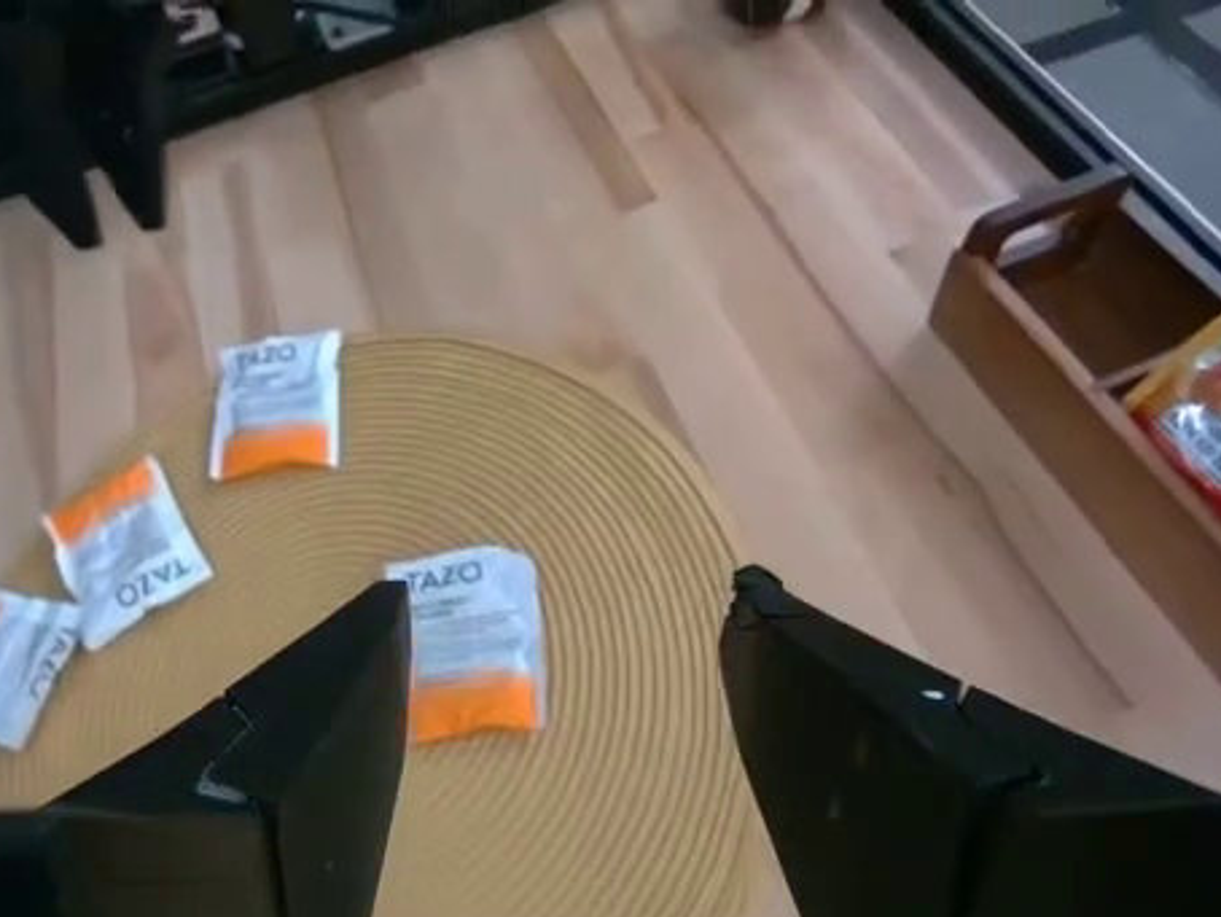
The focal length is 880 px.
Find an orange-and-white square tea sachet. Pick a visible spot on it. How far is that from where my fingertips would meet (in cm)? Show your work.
Where the fingertips would meet: at (584, 624), depth ≈ 10.9 cm
Orange-and-white square tea sachet: at (130, 560), depth ≈ 41.2 cm
Ahead = object depth - fingertip depth = 41.2 - 10.9 = 30.3 cm
Right of the fingertips ≈ -18.5 cm
Down from the fingertips ≈ 2.2 cm
Distance = √(ahead² + right² + down²) = √(30.3² + (-18.5)² + 2.2²) = 35.6 cm
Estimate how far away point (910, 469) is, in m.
0.38
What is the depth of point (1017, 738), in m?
0.07
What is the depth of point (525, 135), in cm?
52.5
